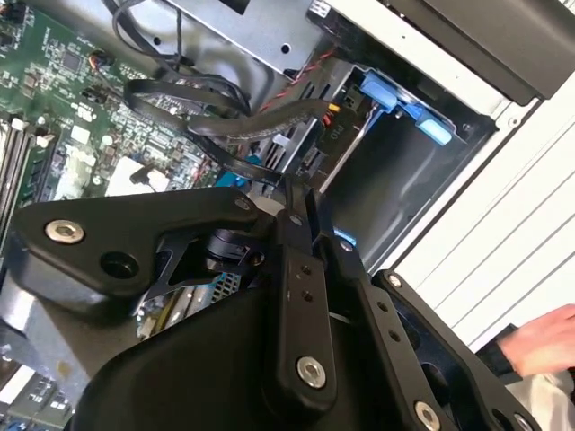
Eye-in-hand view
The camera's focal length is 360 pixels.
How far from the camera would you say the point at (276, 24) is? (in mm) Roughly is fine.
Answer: 196
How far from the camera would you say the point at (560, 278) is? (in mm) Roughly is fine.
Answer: 392
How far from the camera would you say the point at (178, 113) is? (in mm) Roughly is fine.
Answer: 296
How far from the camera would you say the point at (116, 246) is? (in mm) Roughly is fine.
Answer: 74
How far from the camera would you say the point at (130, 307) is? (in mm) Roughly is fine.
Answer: 69
